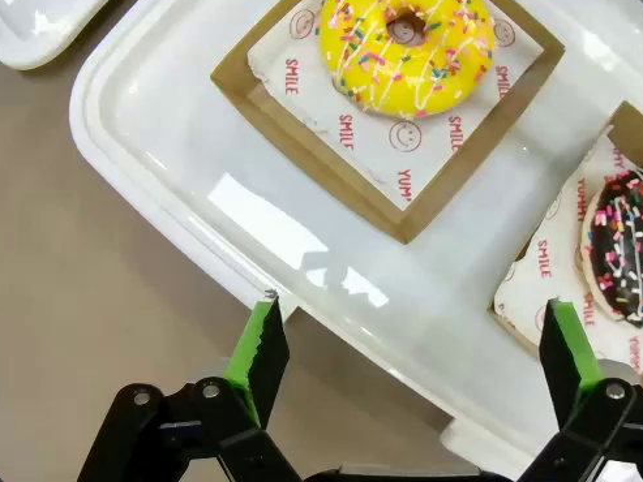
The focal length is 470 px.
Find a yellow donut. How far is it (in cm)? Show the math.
Location: (391, 78)
Edges: (321, 18), (491, 52)
Size in the image = sqrt((491 - 321)**2 + (52 - 18)**2) = 173 px
Actual size ~ 8.9 cm
Distance from the camera = focal length * actual size / size in the image = 470 * 8.9 / 173 = 24.2 cm
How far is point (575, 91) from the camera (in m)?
0.268
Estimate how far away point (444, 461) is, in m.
0.233
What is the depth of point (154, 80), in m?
0.238
